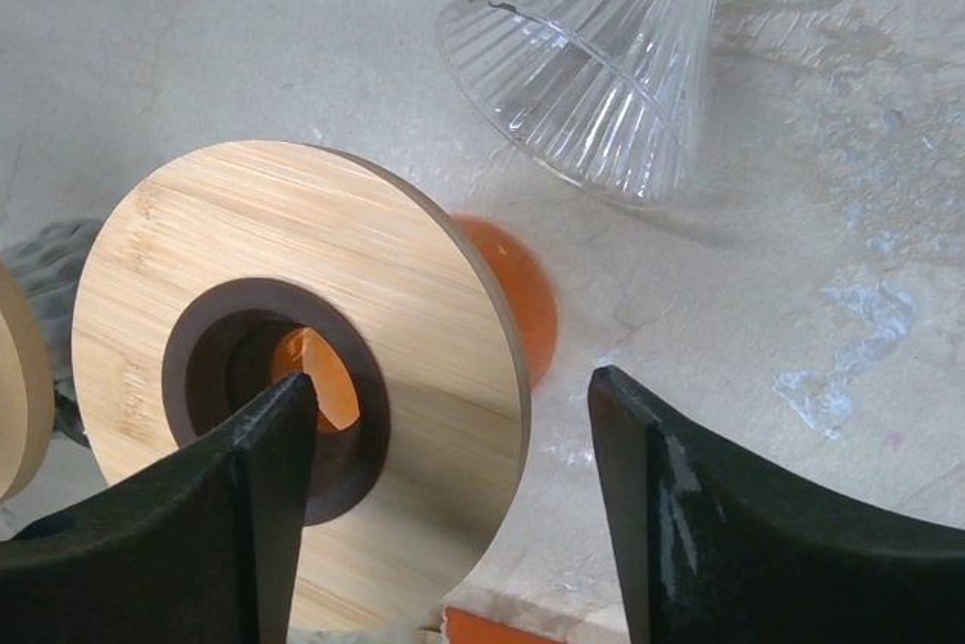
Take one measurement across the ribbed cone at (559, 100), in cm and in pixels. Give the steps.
Real size: about 8.6 cm
Opposite edges: (471, 100), (698, 100)
Size in the image = 698 - 471 = 227 px
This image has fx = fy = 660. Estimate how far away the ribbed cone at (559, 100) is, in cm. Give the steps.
Distance = focal length * real size / size in the image = 660 * 8.6 / 227 = 25.0 cm
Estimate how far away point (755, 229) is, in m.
0.243
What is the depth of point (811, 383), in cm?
24.9
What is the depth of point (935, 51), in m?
0.215
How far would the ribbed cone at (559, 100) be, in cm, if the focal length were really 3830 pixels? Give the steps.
Distance = focal length * real size / size in the image = 3830 * 8.6 / 227 = 145.1 cm
